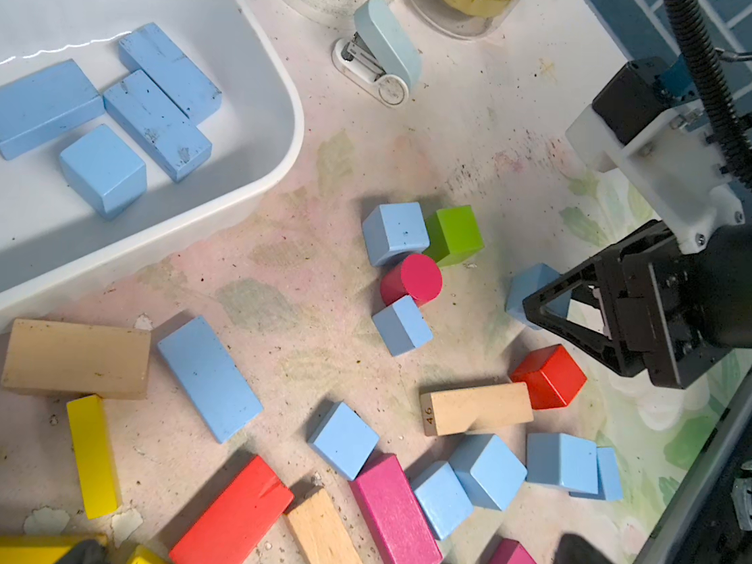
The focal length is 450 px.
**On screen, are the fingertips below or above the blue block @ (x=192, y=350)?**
below

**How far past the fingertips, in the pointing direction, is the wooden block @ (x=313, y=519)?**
around 9.9cm

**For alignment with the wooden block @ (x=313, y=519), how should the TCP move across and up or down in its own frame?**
left by 0.8cm, down by 12.3cm

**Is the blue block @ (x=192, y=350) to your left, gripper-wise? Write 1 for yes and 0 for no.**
1

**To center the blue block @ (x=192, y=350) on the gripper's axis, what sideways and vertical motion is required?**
left by 7.3cm, down by 5.1cm

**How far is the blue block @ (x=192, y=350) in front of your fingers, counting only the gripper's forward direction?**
around 13.9cm

